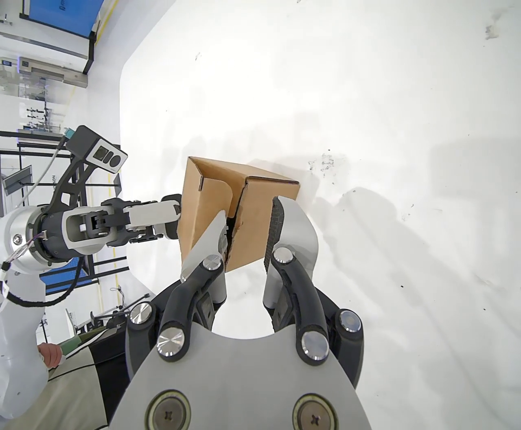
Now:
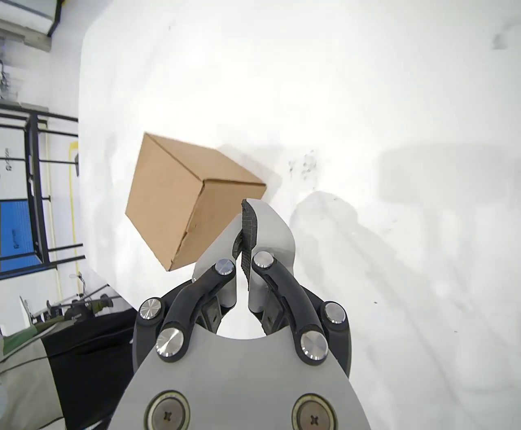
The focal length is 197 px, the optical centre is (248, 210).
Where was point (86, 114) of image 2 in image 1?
[127, 140]
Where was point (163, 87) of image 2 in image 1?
[196, 112]
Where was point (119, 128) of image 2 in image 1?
[159, 150]
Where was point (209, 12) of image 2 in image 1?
[232, 42]
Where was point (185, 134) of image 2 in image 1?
[217, 150]
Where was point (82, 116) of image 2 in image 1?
[123, 142]
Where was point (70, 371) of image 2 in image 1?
[114, 378]
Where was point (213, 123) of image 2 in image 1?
[242, 139]
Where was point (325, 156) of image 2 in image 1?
[346, 158]
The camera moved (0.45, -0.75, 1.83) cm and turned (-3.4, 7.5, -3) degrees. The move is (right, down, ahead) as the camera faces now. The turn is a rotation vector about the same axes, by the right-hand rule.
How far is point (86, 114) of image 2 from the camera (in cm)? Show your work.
In image 1: (127, 140)
Lens distortion: small
Without the rotation = (127, 140) rotated by (3.4, -7.5, 3) degrees = (89, 111)
Disparity in x = 89 - 86 = 3 px, too small to triangulate
Estimated depth ~ 41.9 cm
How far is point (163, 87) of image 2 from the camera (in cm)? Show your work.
In image 1: (196, 112)
Lens distortion: small
Without the rotation = (196, 112) rotated by (3.4, -7.5, 3) degrees = (171, 89)
Disparity in x = 171 - 163 = 8 px, too small to triangulate
Estimated depth ~ 25.9 cm
